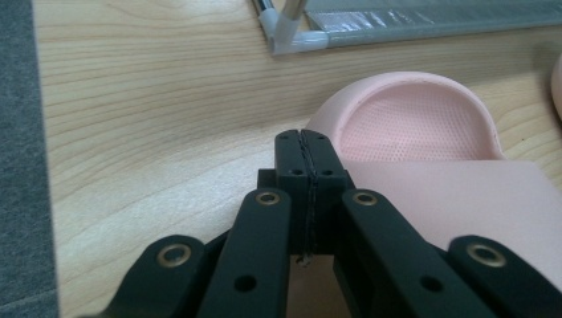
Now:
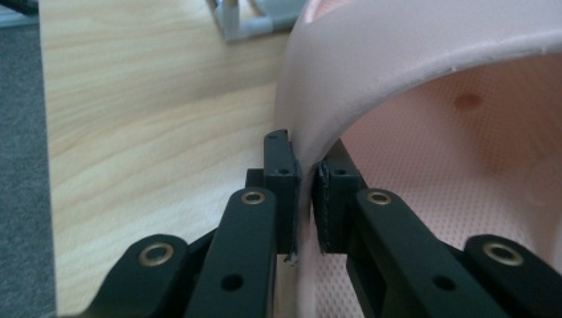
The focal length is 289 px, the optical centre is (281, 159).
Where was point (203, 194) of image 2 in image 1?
hidden
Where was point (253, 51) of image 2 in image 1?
[303, 69]
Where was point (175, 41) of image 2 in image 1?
[211, 48]
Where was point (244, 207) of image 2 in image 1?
on the gripper
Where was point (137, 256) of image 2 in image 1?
on the gripper
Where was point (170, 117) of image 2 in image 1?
[209, 151]
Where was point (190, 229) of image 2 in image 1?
hidden
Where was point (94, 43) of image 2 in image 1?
[108, 39]
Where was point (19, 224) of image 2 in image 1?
out of view
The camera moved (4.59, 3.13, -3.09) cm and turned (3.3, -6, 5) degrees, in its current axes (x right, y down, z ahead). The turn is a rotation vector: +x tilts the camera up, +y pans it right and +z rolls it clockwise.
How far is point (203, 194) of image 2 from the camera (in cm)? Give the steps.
Same point in image 1: hidden, so can't triangulate
Depth: about 15.2 cm
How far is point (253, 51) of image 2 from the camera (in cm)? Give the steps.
Same point in image 1: (303, 69)
Lens distortion: small
With the camera's turn undone = (303, 69) rotated by (-3.3, 6, -5) degrees = (326, 83)
Shift in x = 326 - 253 = 73 px
Pixels from centre = 326 - 281 = 45 px
Depth = (focal length * move right - pixels from centre * move ahead) / shift = (289 * 4.59 - 45 * (-3.09)) / 73 = (1326.51 - (-139.05)) / 73 = 1465.56 / 73 = 20.1 cm
